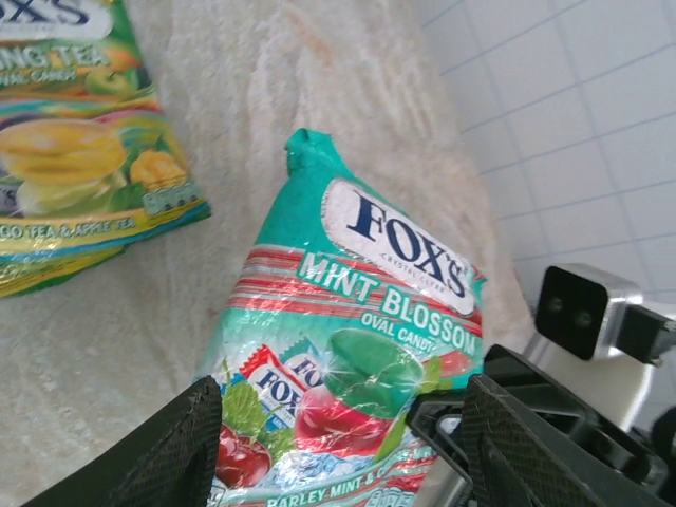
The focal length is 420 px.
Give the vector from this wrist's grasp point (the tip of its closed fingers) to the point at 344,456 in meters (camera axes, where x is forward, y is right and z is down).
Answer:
(0.066, 0.002, 0.046)

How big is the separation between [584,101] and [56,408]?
55.2 centimetres

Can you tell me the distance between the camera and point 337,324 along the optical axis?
157mm

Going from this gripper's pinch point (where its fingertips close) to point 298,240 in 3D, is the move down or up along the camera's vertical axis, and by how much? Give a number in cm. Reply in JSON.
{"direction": "up", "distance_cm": 3.9}

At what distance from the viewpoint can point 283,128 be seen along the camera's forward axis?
321 millimetres

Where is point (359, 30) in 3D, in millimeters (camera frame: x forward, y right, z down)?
(399, 22, -219)

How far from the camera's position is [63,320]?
0.21 meters

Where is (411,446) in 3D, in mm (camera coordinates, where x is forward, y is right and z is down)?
(185, 33, 85)

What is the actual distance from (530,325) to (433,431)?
0.41m

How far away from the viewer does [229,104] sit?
0.962 feet

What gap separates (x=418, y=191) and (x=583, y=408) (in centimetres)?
26.8

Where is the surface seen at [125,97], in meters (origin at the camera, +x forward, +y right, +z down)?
(0.218, -0.112, -0.084)

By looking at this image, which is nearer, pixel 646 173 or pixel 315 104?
pixel 315 104

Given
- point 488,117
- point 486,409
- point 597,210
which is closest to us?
point 486,409

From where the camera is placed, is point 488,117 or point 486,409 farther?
point 488,117

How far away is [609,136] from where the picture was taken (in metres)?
0.46

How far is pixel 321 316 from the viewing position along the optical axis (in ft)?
0.51

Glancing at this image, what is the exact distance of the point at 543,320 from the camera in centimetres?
22.9

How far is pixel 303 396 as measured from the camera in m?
0.15

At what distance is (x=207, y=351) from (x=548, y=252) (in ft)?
1.76

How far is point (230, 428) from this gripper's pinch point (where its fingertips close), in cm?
6.5

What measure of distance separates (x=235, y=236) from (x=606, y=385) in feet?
0.76

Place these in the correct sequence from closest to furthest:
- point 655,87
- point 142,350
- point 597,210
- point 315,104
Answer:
point 142,350 < point 315,104 < point 655,87 < point 597,210

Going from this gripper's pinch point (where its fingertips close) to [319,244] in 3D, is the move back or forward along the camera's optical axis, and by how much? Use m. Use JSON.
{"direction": "forward", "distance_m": 0.060}

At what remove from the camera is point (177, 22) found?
27.6 cm

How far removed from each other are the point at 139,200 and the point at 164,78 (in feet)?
0.32

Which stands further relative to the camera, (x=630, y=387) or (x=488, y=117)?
(x=488, y=117)
